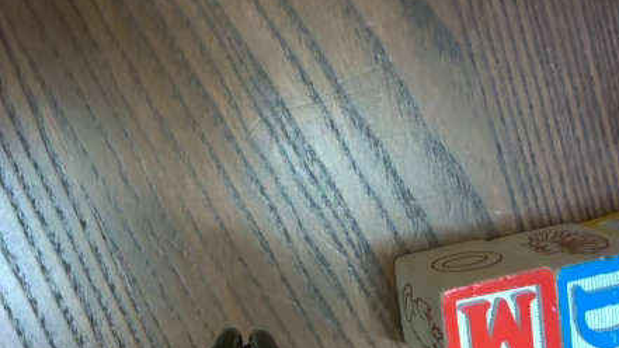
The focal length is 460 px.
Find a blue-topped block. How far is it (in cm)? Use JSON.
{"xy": [614, 288], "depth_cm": 11.6}
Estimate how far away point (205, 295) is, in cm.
14.1
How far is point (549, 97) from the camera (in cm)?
13.9
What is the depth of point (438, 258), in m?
0.133
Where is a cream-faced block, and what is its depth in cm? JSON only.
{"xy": [479, 310], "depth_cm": 11.5}
